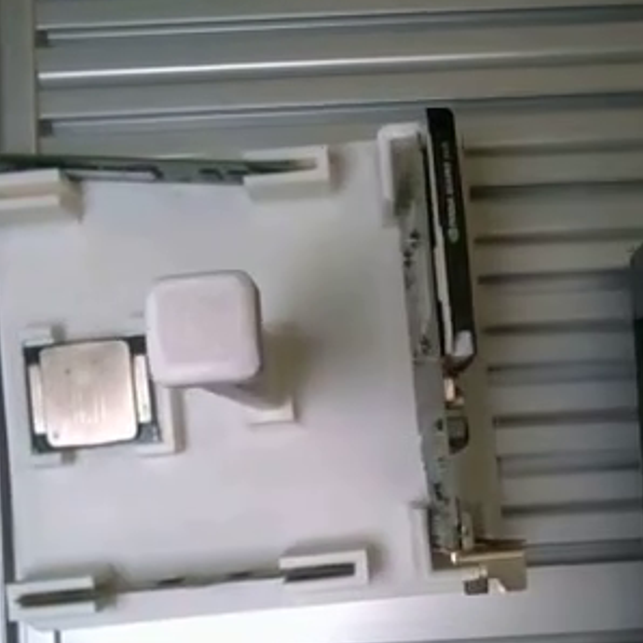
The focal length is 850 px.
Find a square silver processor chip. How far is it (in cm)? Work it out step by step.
Position in the image: (87, 387)
Endpoints: (83, 341), (96, 446)
Apparent size = sqrt((96 - 83)^2 + (446 - 341)^2) = 106 px
Physical size: about 4.3 cm
Depth = focal length * physical size / apparent size = 850 * 4.3 / 106 = 34.5 cm
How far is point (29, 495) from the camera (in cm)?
36.1
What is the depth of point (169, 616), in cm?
35.9
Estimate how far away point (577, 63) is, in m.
0.378
